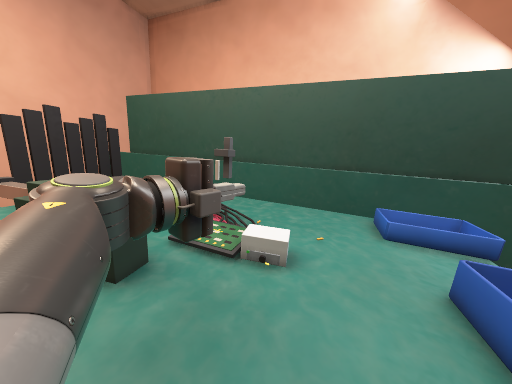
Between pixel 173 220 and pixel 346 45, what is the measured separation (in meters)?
2.116

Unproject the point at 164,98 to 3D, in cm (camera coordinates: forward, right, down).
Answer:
(137.6, -67.2, -68.6)

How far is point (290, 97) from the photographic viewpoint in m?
1.052

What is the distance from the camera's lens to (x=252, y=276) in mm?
431

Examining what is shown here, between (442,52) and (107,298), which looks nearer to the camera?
(107,298)

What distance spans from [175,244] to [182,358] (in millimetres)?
334

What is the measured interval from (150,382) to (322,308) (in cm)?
28.2

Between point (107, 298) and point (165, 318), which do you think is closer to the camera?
point (165, 318)

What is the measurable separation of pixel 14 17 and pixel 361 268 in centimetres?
274.9

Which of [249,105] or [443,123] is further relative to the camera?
[249,105]

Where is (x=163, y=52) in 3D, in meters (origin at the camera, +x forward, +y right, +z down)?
(2.333, -1.151, -1.736)

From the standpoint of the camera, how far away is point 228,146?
1.921 feet

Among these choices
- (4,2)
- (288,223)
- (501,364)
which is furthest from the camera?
(4,2)

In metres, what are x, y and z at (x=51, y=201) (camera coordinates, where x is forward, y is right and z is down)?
(0.128, -0.140, 0.006)

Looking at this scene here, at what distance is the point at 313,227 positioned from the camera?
747 mm

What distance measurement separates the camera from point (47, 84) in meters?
1.619

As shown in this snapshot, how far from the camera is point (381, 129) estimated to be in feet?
3.023

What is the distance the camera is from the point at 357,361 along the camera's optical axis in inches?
10.40

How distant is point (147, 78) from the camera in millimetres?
2437

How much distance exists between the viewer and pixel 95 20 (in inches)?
73.38

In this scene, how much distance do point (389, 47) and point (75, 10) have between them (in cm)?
279.3

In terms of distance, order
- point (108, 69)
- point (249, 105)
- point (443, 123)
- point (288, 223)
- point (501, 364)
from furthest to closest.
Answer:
point (108, 69) → point (249, 105) → point (443, 123) → point (288, 223) → point (501, 364)

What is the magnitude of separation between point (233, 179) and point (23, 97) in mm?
1866
